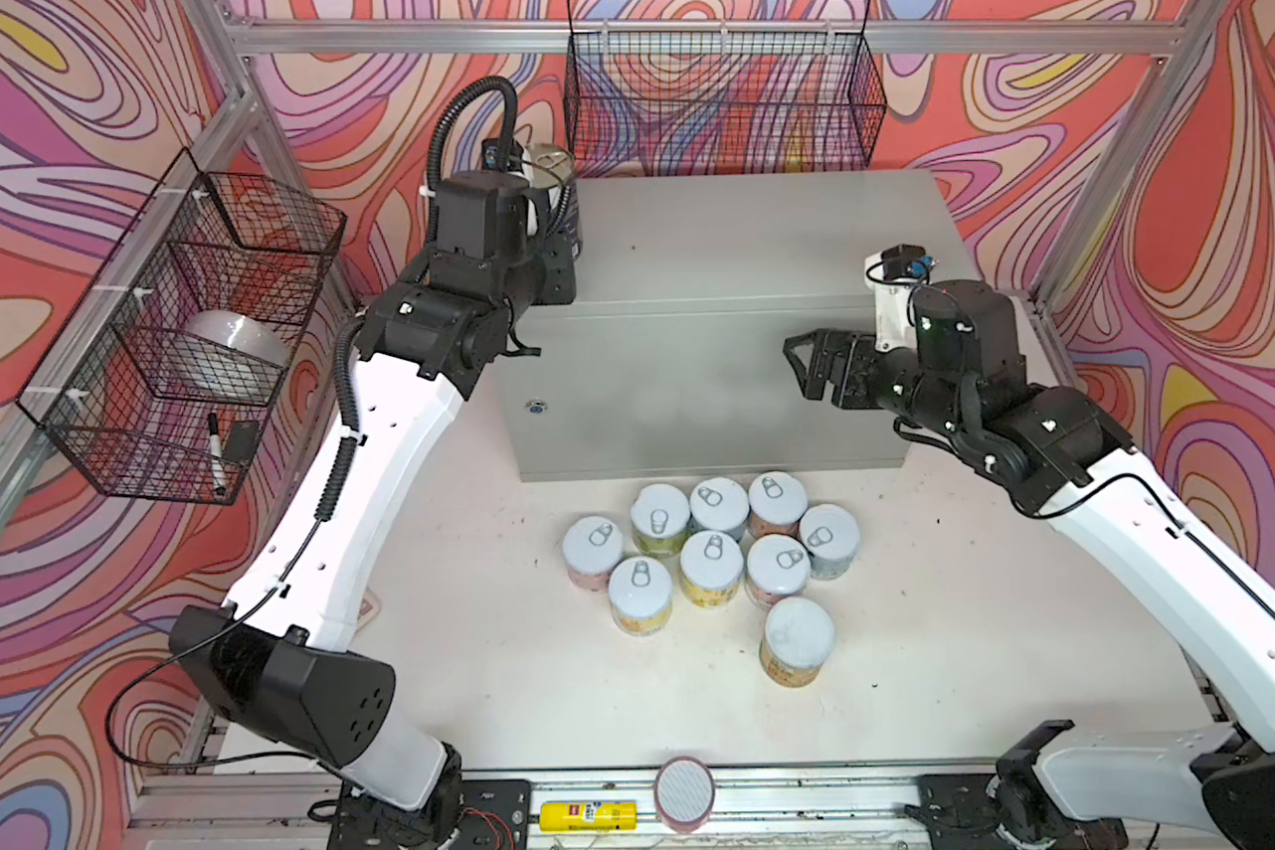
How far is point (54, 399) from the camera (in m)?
0.625
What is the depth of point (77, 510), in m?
0.697
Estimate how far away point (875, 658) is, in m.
0.876
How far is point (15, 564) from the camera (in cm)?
63.2
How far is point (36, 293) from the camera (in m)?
0.650
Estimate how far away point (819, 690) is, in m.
0.839
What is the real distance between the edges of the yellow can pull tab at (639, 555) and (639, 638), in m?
0.094
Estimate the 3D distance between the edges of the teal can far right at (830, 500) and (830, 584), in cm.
10.3
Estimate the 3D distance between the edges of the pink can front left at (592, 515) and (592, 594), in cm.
9.3
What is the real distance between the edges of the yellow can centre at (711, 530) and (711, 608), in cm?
9.2
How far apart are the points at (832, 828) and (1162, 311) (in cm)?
78.4
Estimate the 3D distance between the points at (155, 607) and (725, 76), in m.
0.943
